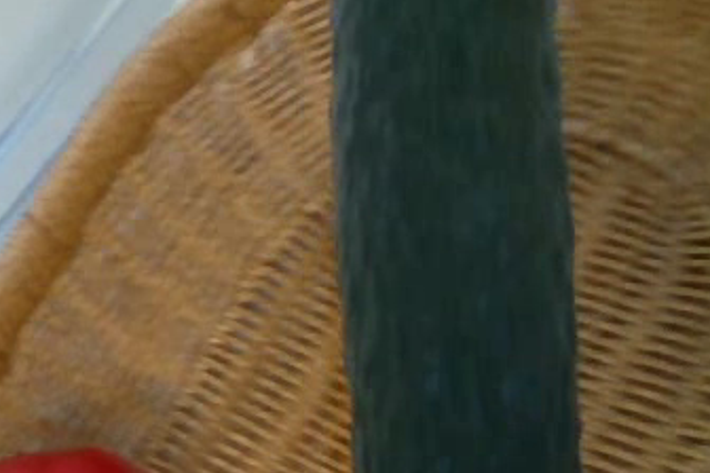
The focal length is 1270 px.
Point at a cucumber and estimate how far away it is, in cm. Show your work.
Location: (451, 157)
Endpoints: (352, 386), (573, 369)
Span in pixels = √((573 - 352)² + (386 - 369)²) = 222 px
Actual span ≈ 2.7 cm
Depth = focal length · actual span / span in pixels = 1270 · 2.7 / 222 = 15.4 cm
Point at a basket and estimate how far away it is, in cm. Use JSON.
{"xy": [155, 317], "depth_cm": 44.9}
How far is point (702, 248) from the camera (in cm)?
40.0
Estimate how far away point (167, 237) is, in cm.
44.7
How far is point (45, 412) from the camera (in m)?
0.435
